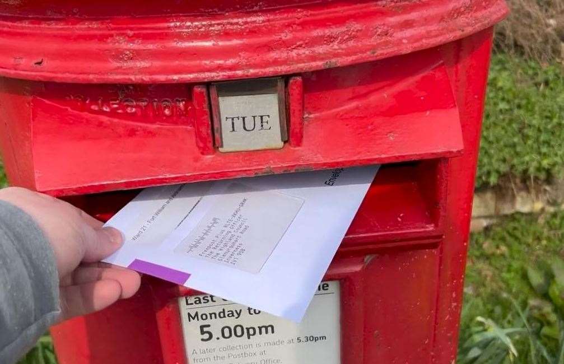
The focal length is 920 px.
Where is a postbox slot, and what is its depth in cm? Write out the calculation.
Location: (376, 218)
Opposite edges: (68, 201), (443, 206)
Span in pixels = sqrt((443 - 68)**2 + (206 - 201)**2) = 375 px
Real span ~ 26.5 cm
Depth = focal length * real span / span in pixels = 920 * 26.5 / 375 = 65.0 cm
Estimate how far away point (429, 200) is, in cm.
64.8
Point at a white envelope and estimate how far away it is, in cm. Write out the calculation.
Location: (245, 233)
Opposite edges: (105, 261), (348, 224)
Span in pixels = sqrt((348 - 105)**2 + (261 - 224)**2) = 246 px
Real span ~ 16.3 cm
Depth = focal length * real span / span in pixels = 920 * 16.3 / 246 = 61.0 cm
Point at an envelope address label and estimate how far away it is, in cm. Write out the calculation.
Location: (241, 227)
Opposite edges: (177, 252), (302, 199)
Span in pixels = sqrt((302 - 177)**2 + (252 - 199)**2) = 136 px
Real span ~ 9.0 cm
Depth = focal length * real span / span in pixels = 920 * 9.0 / 136 = 60.9 cm
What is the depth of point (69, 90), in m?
0.576
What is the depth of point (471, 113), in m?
0.620
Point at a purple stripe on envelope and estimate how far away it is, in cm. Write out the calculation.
Location: (159, 271)
Opposite edges: (130, 264), (187, 279)
Span in pixels = sqrt((187 - 130)**2 + (279 - 264)**2) = 59 px
Real span ~ 3.8 cm
Depth = focal length * real span / span in pixels = 920 * 3.8 / 59 = 59.3 cm
